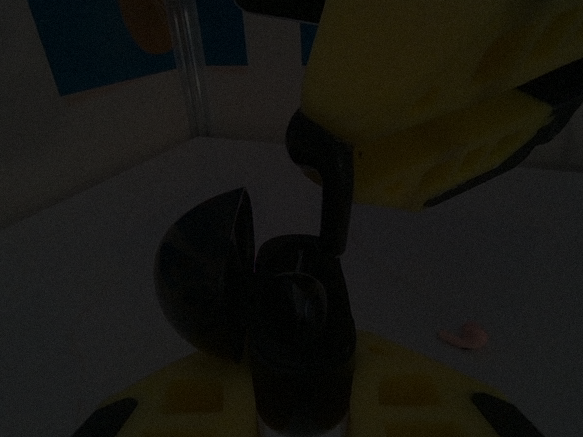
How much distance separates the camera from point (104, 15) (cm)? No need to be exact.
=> Approx. 59 centimetres.
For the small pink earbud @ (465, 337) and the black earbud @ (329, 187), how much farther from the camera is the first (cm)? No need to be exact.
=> Approx. 19 centimetres.
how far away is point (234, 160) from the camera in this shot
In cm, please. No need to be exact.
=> Approx. 63 centimetres.
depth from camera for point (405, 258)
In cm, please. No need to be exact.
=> Approx. 37 centimetres.
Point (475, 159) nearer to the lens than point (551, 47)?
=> No.
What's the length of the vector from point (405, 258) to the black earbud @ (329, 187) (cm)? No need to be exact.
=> Approx. 31 centimetres.
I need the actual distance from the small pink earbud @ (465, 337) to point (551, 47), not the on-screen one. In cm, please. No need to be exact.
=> Approx. 24 centimetres.
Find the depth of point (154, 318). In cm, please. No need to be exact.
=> Approx. 32 centimetres.
